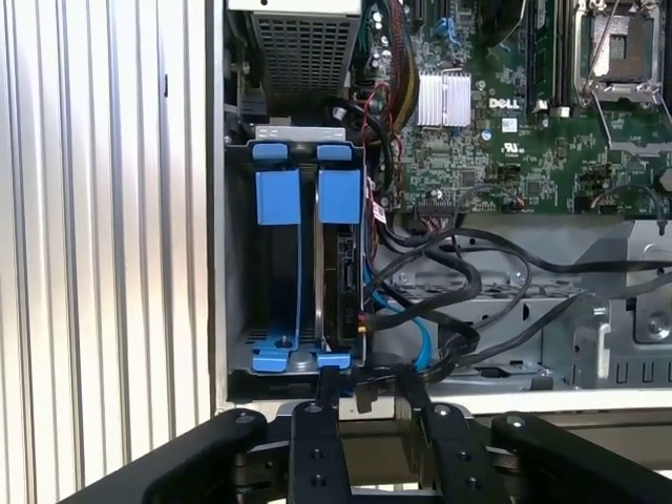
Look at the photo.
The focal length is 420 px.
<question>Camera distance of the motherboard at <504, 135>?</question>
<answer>13.8 inches</answer>
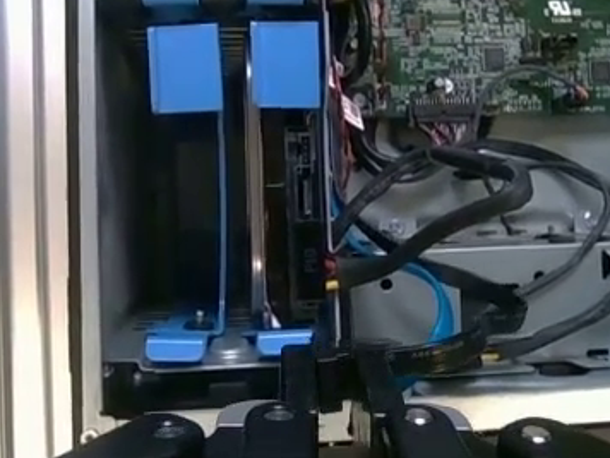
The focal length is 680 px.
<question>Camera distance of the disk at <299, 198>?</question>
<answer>8.1 inches</answer>
